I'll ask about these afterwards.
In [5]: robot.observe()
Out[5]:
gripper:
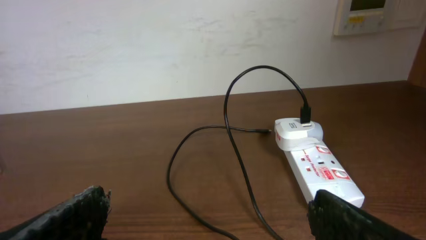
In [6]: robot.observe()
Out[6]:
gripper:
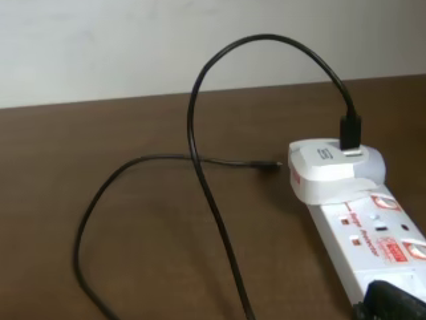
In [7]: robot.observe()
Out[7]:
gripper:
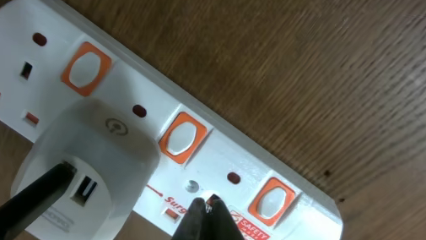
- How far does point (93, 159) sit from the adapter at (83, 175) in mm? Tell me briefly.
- Roughly 8 mm in a straight line.
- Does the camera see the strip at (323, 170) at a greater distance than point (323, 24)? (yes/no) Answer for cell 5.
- no
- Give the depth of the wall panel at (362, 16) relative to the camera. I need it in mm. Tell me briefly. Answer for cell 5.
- 523 mm or so.
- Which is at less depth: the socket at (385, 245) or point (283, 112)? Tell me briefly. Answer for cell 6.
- The socket at (385, 245), it seems.
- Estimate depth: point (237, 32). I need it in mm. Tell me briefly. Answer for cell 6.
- The depth is 595 mm.
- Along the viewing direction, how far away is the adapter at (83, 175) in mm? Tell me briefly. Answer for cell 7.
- That's 100 mm.
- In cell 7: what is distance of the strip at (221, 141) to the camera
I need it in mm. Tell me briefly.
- It's about 128 mm away.
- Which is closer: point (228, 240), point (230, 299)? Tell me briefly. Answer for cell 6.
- Point (230, 299), it seems.
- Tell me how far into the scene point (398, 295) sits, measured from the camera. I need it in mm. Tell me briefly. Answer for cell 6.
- Point (398, 295) sits about 89 mm away.
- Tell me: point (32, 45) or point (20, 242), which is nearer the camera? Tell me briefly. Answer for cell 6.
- It looks like point (20, 242) is nearer.
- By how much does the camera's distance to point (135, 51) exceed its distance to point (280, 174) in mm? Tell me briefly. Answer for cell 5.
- Close to 230 mm.
